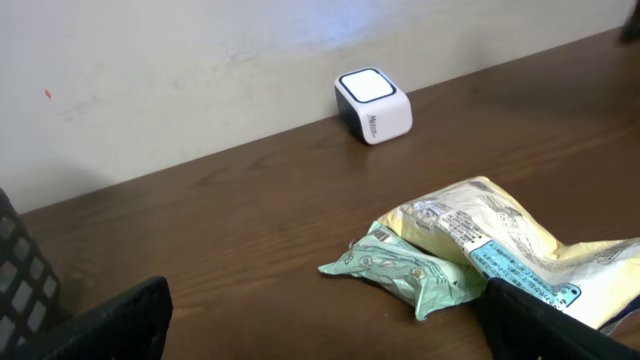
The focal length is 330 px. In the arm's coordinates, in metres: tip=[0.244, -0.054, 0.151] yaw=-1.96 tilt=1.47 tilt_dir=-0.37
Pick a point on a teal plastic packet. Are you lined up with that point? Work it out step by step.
Teal plastic packet: pixel (436, 284)
Going straight down, the gripper lands: below the image
Error right in the image ≈ 0.065 m
Error up in the image ≈ 0.101 m
Image right, in the arm's axes = (cos(yaw), sin(yaw)) = (cos(-1.96), sin(-1.96)) = (-0.379, -0.925)
Image up, in the arm's axes = (-sin(yaw), cos(yaw)) = (0.925, -0.379)
Move = error right × image right + error up × image up = 0.065 × (-0.379, -0.925) + 0.101 × (0.925, -0.379) = (0.069, -0.098) m
Target = tip + move = (0.244, -0.054) + (0.069, -0.098) = (0.313, -0.152) m
Length of the move = √(0.069² + (-0.098)²) = 0.120 m
Lined up (within 0.02 m)? 0.120 ≥ 0.02, so no
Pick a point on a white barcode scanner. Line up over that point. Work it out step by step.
White barcode scanner: pixel (374, 106)
Going straight down, the gripper lands: below the image
Error right in the image ≈ 0.061 m
Error up in the image ≈ 0.399 m
Image right, in the arm's axes = (cos(yaw), sin(yaw)) = (cos(-1.96), sin(-1.96)) = (-0.379, -0.925)
Image up, in the arm's axes = (-sin(yaw), cos(yaw)) = (0.925, -0.379)
Move = error right × image right + error up × image up = 0.061 × (-0.379, -0.925) + 0.399 × (0.925, -0.379) = (0.346, -0.208) m
Target = tip + move = (0.244, -0.054) + (0.346, -0.208) = (0.590, -0.262) m
Length of the move = √(0.346² + (-0.208)²) = 0.404 m
Lined up to begin with (within 0.02 m)? 0.404 ≥ 0.02, so no
